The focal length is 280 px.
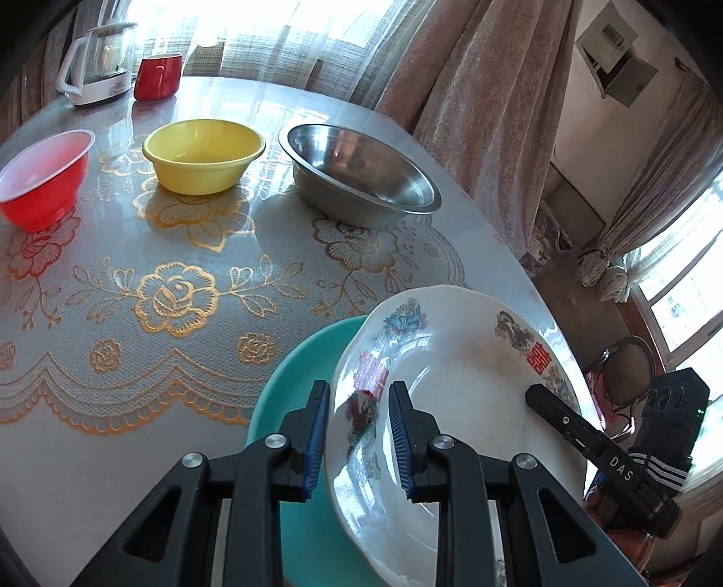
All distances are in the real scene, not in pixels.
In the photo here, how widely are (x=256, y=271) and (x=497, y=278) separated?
30.1cm

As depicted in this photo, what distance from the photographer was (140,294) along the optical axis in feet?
0.43

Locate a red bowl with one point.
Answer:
(41,180)

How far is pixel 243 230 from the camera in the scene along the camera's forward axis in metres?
0.20

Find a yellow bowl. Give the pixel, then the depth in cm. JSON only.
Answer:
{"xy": [203, 153], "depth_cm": 21.6}

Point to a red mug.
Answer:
(157,76)

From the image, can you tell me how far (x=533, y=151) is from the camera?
2.940ft

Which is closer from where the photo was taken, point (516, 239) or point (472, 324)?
point (472, 324)

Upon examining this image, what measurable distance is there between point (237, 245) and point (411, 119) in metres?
0.91

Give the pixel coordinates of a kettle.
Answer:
(95, 59)

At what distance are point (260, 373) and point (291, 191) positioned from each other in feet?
0.62

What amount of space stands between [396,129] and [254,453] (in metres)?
0.74

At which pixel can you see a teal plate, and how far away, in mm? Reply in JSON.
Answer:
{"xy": [294, 375], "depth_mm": 141}

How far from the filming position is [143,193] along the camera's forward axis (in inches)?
6.65

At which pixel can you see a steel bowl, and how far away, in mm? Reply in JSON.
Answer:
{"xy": [357, 175], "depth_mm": 288}

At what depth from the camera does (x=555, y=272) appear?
1622mm

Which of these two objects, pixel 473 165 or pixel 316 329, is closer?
pixel 316 329

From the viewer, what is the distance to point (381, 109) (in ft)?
2.44

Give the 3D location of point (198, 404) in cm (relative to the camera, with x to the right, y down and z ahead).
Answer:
(-8.2, 4.6, 11.9)

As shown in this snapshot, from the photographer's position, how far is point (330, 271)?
210 millimetres

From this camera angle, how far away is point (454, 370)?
0.551 feet

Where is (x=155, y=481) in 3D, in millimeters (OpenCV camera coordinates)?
(-96, 79, 86)

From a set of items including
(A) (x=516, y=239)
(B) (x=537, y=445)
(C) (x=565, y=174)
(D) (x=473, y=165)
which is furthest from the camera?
(C) (x=565, y=174)
